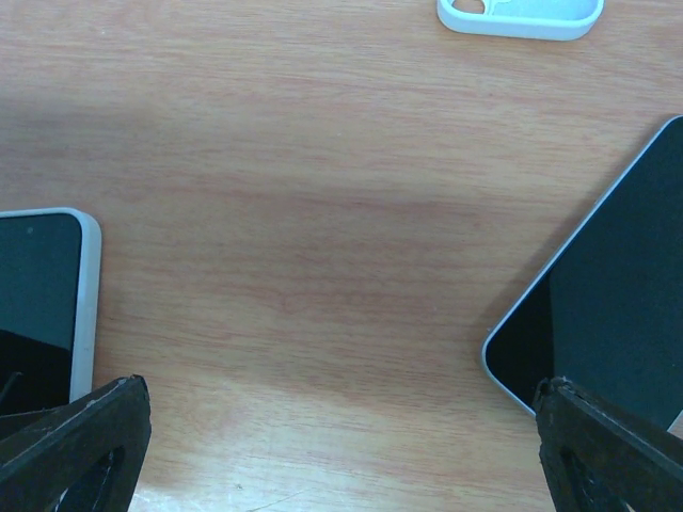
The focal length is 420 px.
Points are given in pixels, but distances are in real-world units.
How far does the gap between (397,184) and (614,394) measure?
0.399 ft

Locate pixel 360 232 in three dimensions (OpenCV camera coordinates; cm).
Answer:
(1.0, -1.0, 19.1)

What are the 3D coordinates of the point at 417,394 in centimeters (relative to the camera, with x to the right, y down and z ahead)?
(3.3, 5.9, 17.4)

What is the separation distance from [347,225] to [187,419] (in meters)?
0.11

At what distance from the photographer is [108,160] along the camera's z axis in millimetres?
210

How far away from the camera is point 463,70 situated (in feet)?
0.67

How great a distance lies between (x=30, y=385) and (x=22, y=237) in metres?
0.07

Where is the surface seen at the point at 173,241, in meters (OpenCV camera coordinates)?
(-0.078, -0.005, 0.198)

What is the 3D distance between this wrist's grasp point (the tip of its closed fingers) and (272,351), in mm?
93

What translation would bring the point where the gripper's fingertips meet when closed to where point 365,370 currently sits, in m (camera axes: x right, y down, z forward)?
(0.011, 0.016, 0.083)

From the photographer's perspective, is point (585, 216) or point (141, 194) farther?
point (141, 194)

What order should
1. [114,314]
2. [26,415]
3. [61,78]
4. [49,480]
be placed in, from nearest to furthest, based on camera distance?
[49,480] < [26,415] < [114,314] < [61,78]

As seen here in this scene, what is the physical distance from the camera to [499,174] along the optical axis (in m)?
0.19

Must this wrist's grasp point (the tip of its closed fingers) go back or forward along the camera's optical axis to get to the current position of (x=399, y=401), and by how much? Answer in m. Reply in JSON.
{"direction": "forward", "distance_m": 0.079}

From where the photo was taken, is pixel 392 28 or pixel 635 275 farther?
pixel 392 28

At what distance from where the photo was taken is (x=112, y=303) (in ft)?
0.64

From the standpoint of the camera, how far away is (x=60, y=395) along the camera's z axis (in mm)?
176

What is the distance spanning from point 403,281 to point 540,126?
0.318ft

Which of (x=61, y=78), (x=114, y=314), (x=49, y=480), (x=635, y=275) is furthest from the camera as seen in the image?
(x=61, y=78)

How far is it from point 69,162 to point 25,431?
0.19 m

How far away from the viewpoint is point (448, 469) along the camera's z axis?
0.17 m

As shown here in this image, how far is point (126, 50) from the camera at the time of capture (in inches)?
8.80

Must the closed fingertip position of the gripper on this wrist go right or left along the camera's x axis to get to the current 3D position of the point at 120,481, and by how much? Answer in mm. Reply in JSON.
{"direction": "left", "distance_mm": 44}

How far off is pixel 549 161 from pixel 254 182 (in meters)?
0.14

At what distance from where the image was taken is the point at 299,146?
202mm

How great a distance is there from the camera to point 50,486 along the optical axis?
0.06 m

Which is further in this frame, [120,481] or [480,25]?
[480,25]
